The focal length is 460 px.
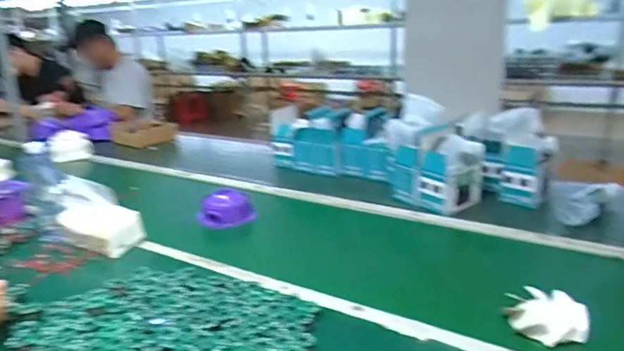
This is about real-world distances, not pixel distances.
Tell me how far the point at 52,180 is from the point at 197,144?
0.940 meters

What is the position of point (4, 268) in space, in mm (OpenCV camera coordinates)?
(-643, 194, 971)

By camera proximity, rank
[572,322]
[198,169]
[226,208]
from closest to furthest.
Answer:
[572,322] → [226,208] → [198,169]

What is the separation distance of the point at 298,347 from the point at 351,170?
2.822 ft

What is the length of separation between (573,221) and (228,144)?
1.402 m

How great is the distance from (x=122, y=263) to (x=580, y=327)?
84.9cm

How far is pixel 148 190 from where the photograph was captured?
1.461 meters

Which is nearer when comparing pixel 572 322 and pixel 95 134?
pixel 572 322

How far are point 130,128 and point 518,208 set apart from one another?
5.344 ft

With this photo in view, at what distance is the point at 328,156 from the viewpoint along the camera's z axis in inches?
59.79

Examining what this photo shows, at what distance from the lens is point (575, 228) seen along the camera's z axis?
1085 mm

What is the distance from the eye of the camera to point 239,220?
120.3 cm

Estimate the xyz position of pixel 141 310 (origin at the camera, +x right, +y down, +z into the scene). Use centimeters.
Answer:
(-28.5, 22.5, 77.5)

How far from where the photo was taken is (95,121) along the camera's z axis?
219.3 cm

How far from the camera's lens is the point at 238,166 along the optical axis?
1.939 m

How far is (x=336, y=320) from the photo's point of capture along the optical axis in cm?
74.4

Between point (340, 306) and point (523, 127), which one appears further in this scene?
point (523, 127)

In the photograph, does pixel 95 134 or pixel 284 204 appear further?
pixel 95 134

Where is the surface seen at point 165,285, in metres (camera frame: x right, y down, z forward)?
(-0.267, 0.201, 0.846)

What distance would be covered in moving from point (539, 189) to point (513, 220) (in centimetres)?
10.6

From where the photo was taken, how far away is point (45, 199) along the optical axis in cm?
116.5

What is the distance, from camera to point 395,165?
53.21 inches

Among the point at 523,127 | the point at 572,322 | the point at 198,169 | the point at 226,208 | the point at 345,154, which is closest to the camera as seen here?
the point at 572,322
